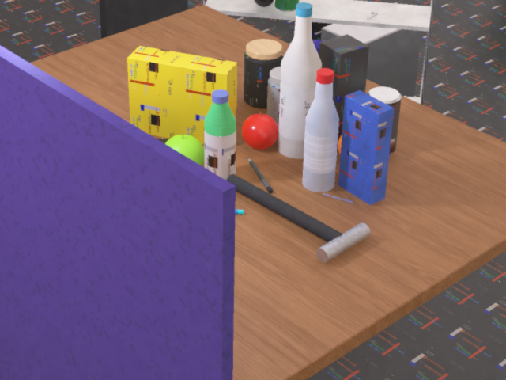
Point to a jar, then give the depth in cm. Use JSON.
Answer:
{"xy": [259, 70], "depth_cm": 221.9}

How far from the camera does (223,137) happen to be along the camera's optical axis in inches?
76.94

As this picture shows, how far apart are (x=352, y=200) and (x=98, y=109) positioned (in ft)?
2.191

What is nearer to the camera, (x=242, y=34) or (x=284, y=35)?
(x=242, y=34)

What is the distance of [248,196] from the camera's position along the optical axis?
6.451ft

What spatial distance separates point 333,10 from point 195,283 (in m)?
2.070

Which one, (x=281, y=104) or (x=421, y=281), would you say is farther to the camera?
(x=281, y=104)

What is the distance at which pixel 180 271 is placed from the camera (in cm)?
142.2

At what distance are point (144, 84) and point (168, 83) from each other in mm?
51

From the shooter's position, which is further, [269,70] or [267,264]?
[269,70]

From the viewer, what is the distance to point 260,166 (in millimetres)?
2075

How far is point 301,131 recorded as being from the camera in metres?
2.071

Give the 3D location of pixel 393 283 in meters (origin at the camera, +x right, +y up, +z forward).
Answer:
(0.229, -0.153, 1.771)

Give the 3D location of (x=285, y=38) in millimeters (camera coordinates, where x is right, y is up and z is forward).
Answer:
(139, 659, 4720)

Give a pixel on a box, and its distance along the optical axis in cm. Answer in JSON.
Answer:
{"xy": [365, 146], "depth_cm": 192.3}

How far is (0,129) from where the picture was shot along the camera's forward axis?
167.0 cm

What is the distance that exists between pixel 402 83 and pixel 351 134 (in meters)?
1.975

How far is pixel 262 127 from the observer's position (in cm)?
208.8

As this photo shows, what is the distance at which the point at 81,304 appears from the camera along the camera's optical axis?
5.509ft
